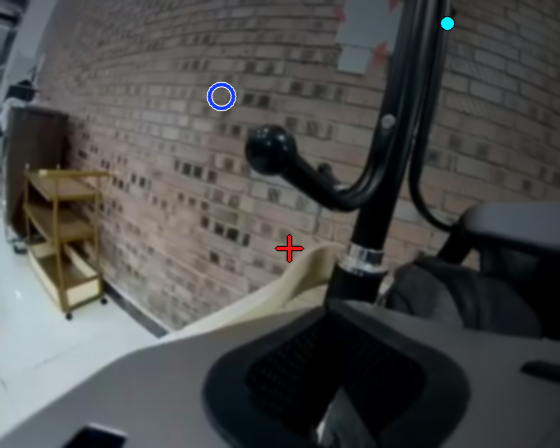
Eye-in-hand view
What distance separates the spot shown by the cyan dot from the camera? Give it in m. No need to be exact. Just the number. 0.12
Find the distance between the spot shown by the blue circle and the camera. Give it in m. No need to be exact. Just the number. 0.72
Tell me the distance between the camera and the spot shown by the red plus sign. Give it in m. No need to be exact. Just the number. 0.72
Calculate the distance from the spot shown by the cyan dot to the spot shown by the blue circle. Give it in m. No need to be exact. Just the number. 0.76
